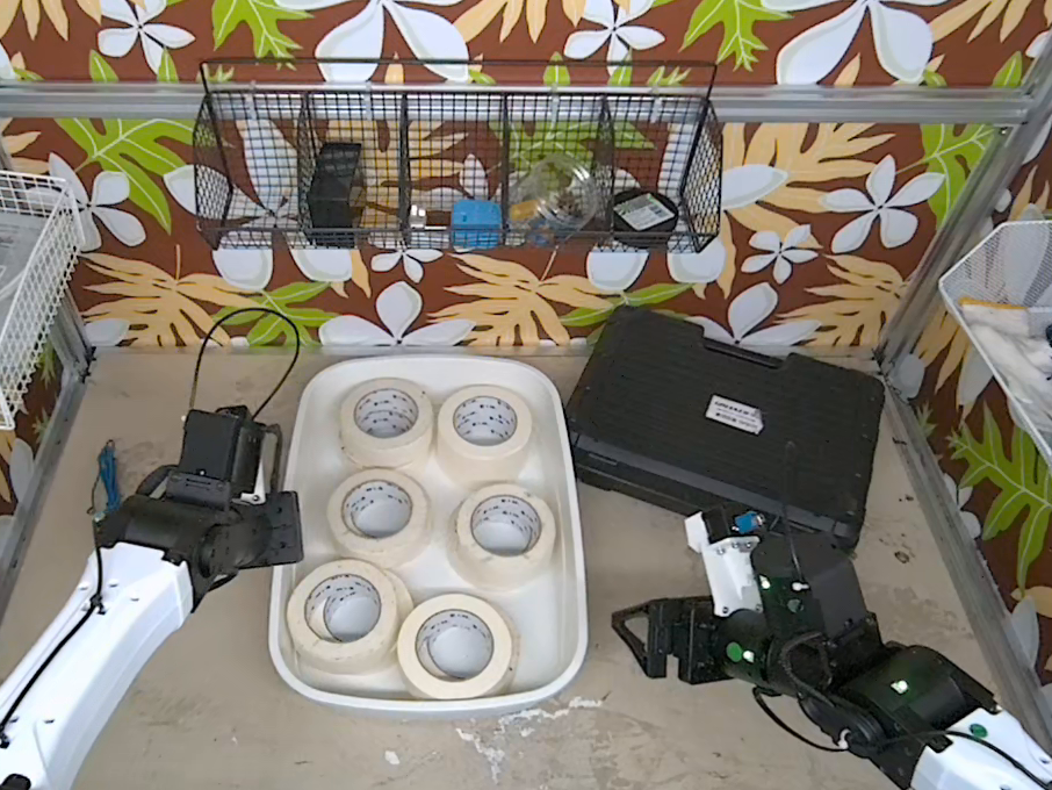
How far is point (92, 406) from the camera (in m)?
1.19
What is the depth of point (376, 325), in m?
1.25
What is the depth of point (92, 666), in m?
0.49
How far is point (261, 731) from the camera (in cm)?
88.4
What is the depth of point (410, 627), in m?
0.88
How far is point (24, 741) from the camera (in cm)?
44.4
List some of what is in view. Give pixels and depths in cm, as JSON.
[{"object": "black wire basket", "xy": [321, 171], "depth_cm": 101.5}, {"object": "blue item in basket", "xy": [477, 223], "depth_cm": 96.9}, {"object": "black box in basket", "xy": [334, 172], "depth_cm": 101.8}]
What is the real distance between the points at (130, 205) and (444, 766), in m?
0.78
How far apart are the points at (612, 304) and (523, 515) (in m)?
0.39
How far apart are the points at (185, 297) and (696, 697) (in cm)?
85.1
